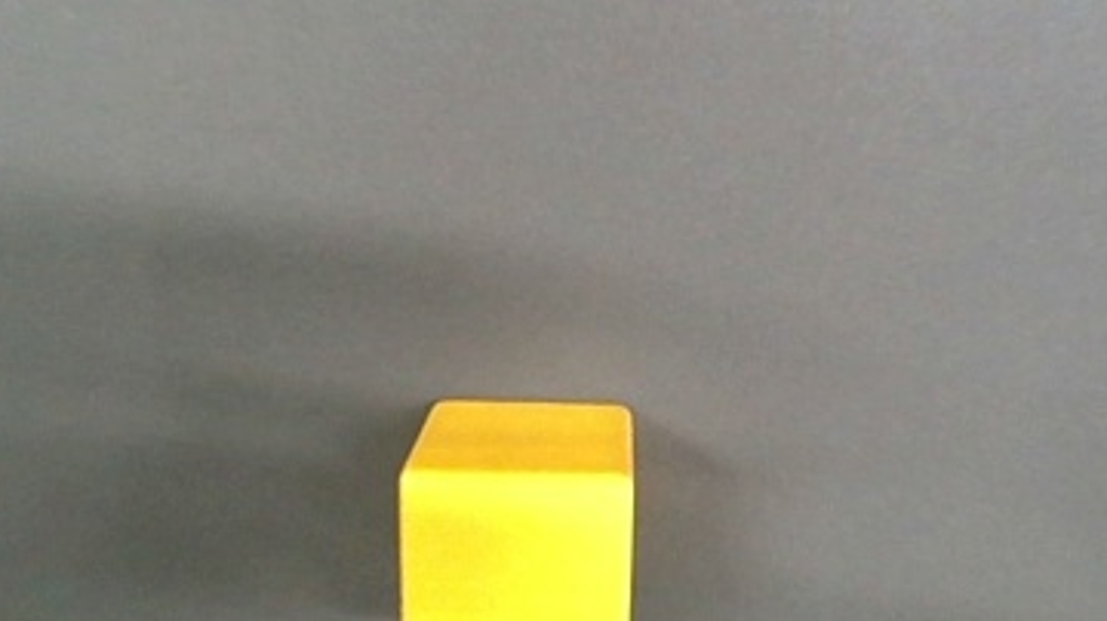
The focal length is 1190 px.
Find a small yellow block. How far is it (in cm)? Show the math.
Position in the image: (511, 487)
Edges: (401, 541), (631, 541)
Apparent span = 631 − 401 = 230 px
Physical span ≈ 4.9 cm
Distance = focal length × physical span / apparent span = 1190 × 4.9 / 230 = 25.4 cm
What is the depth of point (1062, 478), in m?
0.307
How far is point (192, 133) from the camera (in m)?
0.288
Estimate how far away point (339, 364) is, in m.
0.300
